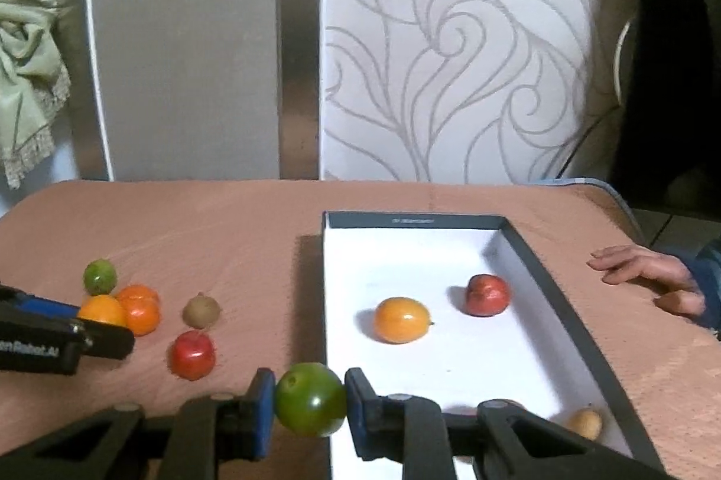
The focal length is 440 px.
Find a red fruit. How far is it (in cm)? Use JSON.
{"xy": [488, 293], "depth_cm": 30.7}
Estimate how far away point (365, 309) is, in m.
0.333
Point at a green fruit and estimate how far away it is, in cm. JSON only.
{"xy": [311, 394], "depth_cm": 13.1}
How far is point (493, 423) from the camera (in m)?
0.079
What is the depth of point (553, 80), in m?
0.559
